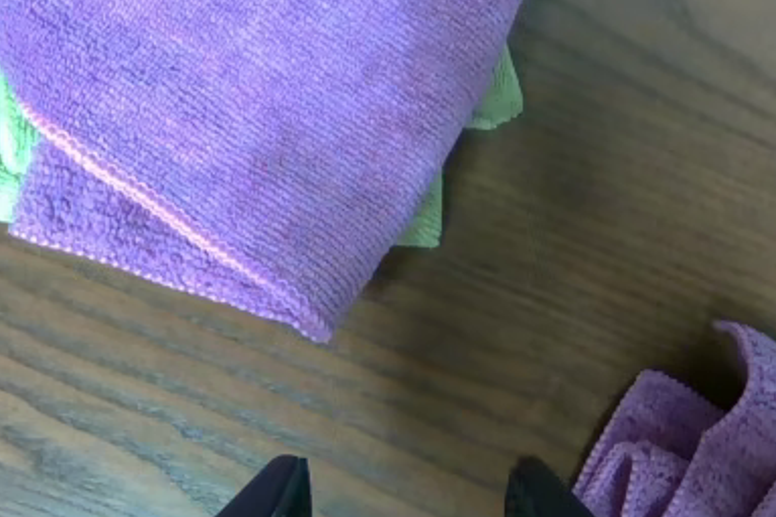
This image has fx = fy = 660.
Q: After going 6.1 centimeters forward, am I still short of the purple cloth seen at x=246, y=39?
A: yes
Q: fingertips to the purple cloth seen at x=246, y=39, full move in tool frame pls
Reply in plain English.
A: In the end effector's own frame, reaching the purple cloth seen at x=246, y=39 takes a move of 39 millimeters left, 48 millimeters up and 104 millimeters forward.
